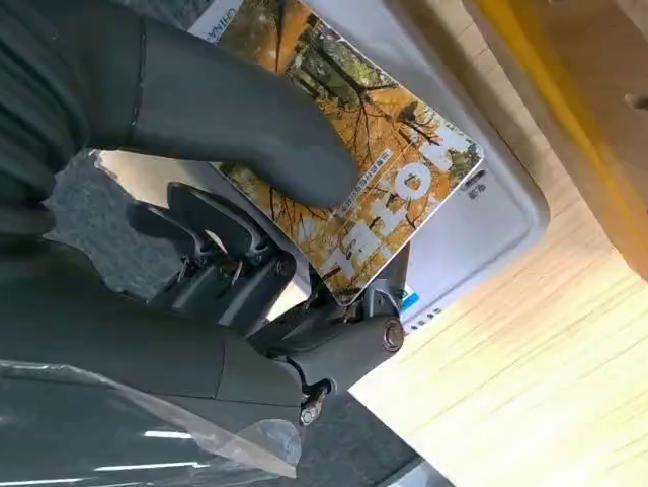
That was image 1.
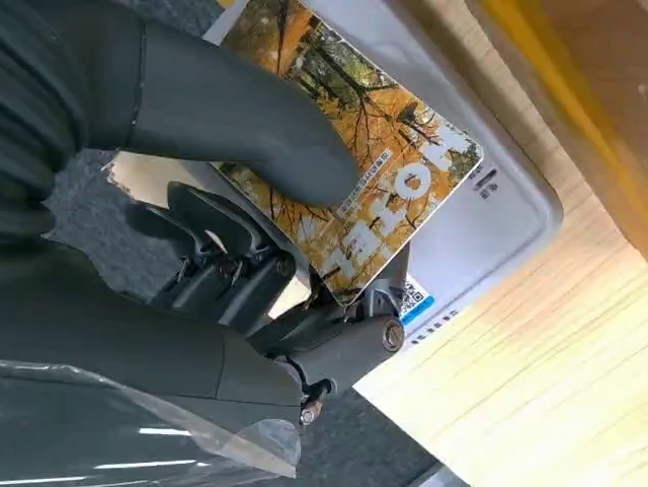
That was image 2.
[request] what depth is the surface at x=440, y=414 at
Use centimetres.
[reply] 19.2 centimetres.
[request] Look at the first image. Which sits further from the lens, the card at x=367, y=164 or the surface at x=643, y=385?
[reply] The surface at x=643, y=385.
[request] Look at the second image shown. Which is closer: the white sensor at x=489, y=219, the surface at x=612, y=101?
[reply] The surface at x=612, y=101.
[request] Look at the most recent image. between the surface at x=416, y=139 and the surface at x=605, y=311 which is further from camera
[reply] The surface at x=605, y=311.
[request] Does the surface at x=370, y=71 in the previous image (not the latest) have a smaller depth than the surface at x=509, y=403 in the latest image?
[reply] Yes.
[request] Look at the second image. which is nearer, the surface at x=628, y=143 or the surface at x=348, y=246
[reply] The surface at x=628, y=143.
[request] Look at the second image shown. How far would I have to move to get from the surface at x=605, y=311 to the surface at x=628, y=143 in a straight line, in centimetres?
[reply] 10.3 centimetres.
